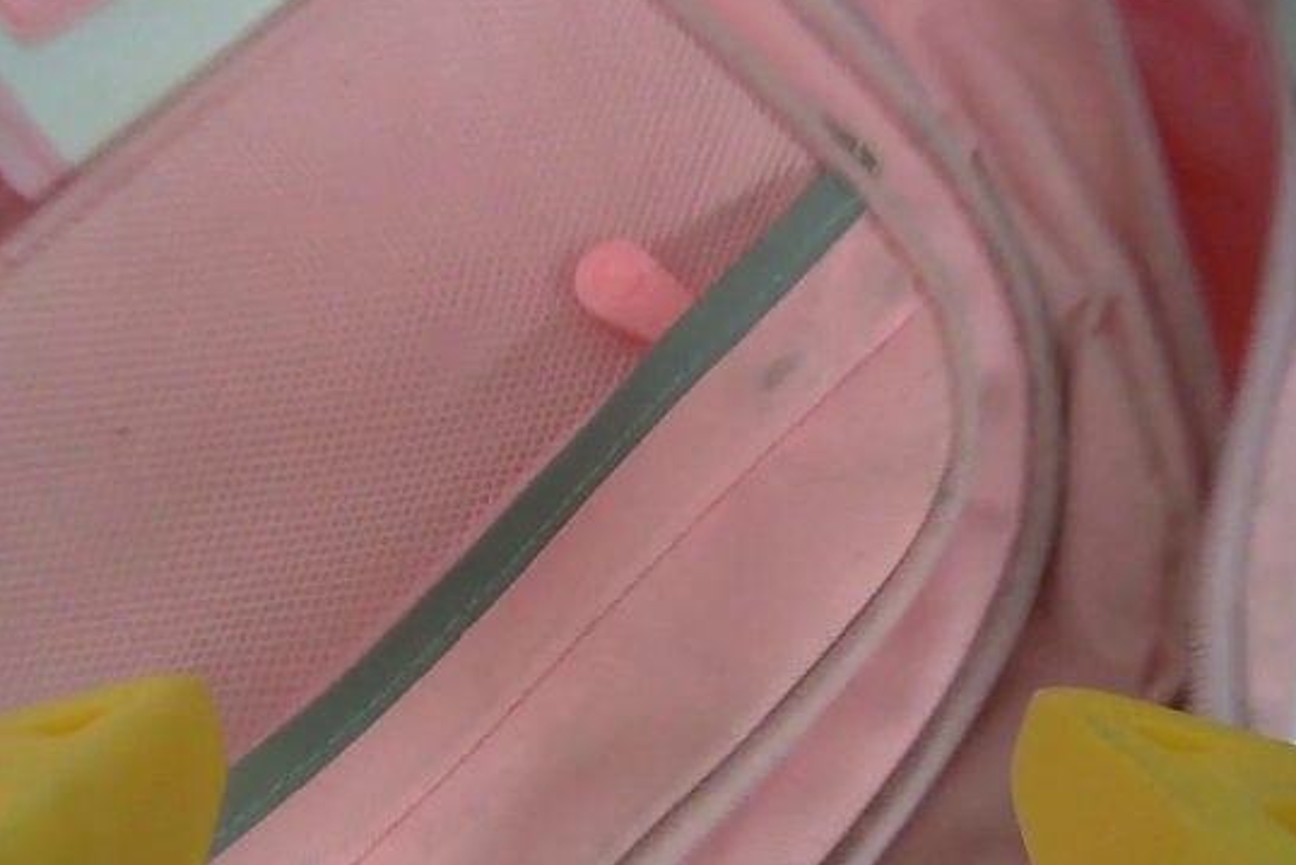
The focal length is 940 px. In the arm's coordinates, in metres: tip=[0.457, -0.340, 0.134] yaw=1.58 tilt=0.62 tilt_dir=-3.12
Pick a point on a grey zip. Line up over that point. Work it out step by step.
Grey zip: pixel (567, 495)
Where the gripper would land: (623, 674)
Error right in the picture ≈ -0.010 m
Error up in the picture ≈ 0.027 m
Picture right, in the arm's axes = (cos(yaw), sin(yaw)) = (cos(1.58), sin(1.58)) = (-0.009, 1.000)
Picture up, in the arm's axes = (-sin(yaw), cos(yaw)) = (-1.000, -0.009)
Move = error right * picture right + error up * picture up = -0.010 * (-0.009, 1.000) + 0.027 * (-1.000, -0.009) = (-0.027, -0.010) m
New position = tip + move = (0.457, -0.340) + (-0.027, -0.010) = (0.430, -0.350) m
Length of the move = sqrt((-0.027)^2 + (-0.010)^2) = 0.029 m
Already lined up (within 0.02 m)? 0.029 >= 0.02, so no
